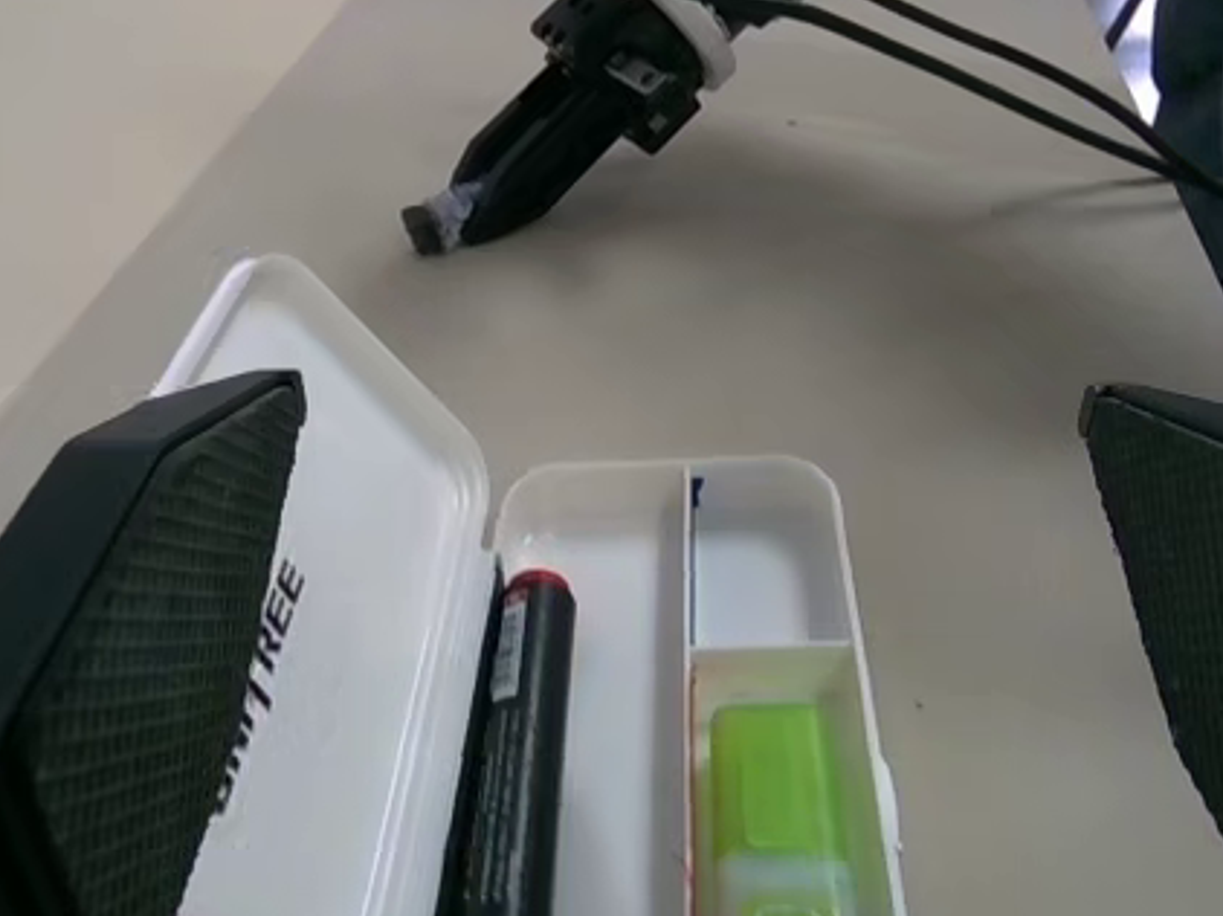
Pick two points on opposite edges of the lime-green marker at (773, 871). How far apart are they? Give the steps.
Physical size ≈ 2.4 cm
Edge pixels: (716, 875), (846, 866)
Apparent size = sqrt((846 - 716)^2 + (875 - 866)^2) = 130 px
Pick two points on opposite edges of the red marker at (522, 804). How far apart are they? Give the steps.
Physical size ≈ 1.6 cm
Edge pixels: (478, 800), (558, 808)
Apparent size = sqrt((558 - 478)^2 + (808 - 800)^2) = 80 px
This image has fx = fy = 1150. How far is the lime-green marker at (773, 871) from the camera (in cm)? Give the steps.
Distance from the camera = focal length * physical size / apparent size = 1150 * 2.4 / 130 = 21.2 cm
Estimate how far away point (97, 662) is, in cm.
6.4
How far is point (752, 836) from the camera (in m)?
0.21
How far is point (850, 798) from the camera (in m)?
0.22
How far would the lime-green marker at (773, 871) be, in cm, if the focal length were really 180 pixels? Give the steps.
Distance from the camera = focal length * physical size / apparent size = 180 * 2.4 / 130 = 3.3 cm
